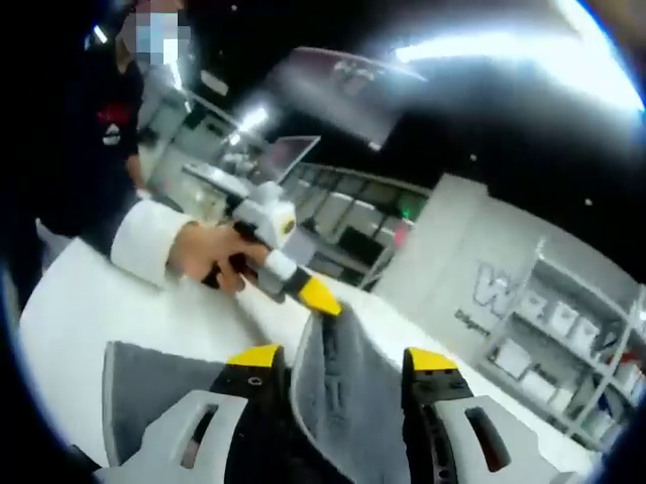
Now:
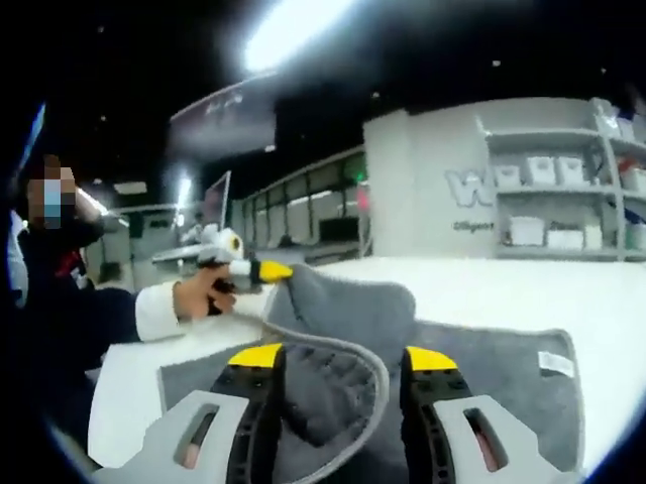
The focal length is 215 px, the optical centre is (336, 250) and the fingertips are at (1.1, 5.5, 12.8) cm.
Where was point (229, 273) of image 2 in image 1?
[264, 263]
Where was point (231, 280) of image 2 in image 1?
[257, 268]
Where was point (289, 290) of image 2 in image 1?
[323, 332]
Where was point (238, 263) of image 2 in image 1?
[282, 259]
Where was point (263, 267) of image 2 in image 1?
[309, 285]
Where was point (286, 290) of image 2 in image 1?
[320, 330]
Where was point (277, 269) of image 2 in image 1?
[324, 299]
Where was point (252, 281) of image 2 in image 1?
[283, 288]
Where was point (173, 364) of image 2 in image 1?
[134, 344]
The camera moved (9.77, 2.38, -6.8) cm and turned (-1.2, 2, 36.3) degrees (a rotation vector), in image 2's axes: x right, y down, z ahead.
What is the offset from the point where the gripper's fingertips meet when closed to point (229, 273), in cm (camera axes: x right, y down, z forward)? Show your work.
Match in image 1: (264, 263)
Lens distortion: too large to triangulate
Depth: about 30.8 cm
Right of the camera: about -17.0 cm
Down from the camera: about 3.7 cm
From the fingertips = (right, down, depth) - fingertips = (-17.0, 3.7, 30.8) - (1.1, 5.5, 12.8) = (-18.1, -1.8, 18.0) cm
Is that point where the fingertips would close? no
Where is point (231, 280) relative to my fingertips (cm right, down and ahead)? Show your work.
Match in image 1: (257, 268)
Lens distortion: too large to triangulate
Depth: about 31.5 cm
Right of the camera: about -17.0 cm
Down from the camera: about 4.9 cm
From the fingertips = (right, down, depth) - fingertips = (-17.0, 4.9, 31.5) - (1.1, 5.5, 12.8) = (-18.1, -0.6, 18.7) cm
Is that point where the fingertips would close? no
